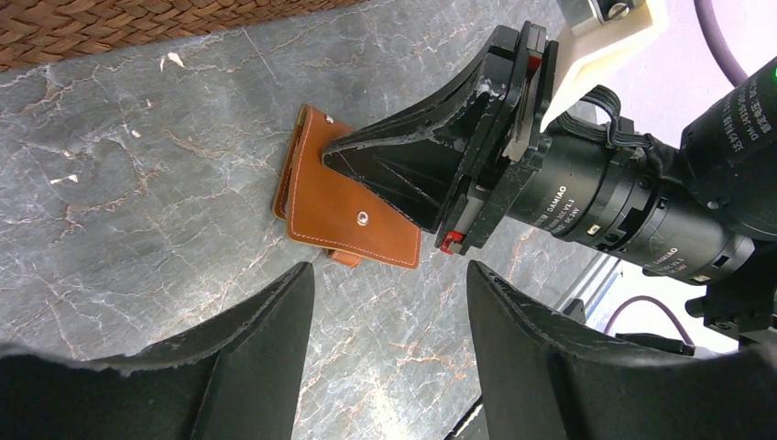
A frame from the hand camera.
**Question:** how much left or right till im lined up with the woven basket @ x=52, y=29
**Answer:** 111 millimetres left

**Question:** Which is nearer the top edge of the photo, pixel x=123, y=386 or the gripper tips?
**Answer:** the gripper tips

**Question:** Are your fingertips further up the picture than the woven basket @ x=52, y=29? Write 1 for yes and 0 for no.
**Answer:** 0

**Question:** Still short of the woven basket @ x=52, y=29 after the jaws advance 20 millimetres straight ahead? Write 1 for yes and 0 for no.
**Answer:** 1

